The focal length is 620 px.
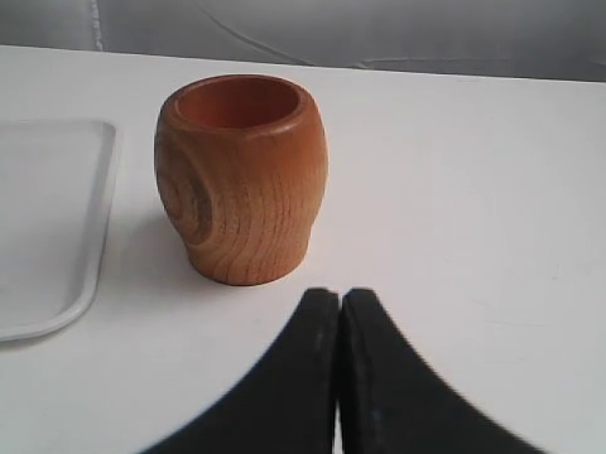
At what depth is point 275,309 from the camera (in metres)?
0.389

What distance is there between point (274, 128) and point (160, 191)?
0.080 m

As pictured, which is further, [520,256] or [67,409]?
[520,256]

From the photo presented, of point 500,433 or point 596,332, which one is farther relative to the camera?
point 596,332

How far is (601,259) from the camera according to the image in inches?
17.10

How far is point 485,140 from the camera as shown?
22.48 inches

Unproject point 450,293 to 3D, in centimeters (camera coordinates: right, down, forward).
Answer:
(9.5, 4.3, 40.3)

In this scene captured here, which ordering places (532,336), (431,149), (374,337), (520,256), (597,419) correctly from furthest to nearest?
(431,149) > (520,256) > (532,336) > (597,419) > (374,337)

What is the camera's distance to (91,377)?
0.346 meters

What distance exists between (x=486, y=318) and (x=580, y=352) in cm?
5.5

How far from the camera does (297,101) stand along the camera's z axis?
14.80 inches

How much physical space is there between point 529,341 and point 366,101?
13.28 inches

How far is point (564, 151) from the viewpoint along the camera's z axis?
0.557 meters

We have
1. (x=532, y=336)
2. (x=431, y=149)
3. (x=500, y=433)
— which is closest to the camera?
(x=500, y=433)

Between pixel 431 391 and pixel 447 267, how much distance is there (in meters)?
0.353

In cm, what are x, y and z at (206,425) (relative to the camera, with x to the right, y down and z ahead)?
(-1.1, 2.2, 7.1)

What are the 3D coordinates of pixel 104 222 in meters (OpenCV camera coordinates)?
(-0.141, -0.004, 0.453)

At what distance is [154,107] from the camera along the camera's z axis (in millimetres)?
606

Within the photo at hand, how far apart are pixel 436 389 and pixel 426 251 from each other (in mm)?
362

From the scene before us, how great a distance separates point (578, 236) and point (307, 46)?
17.55 inches

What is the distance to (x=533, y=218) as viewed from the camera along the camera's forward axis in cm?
47.2

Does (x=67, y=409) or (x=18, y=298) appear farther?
(x=18, y=298)

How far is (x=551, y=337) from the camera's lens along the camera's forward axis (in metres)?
0.373
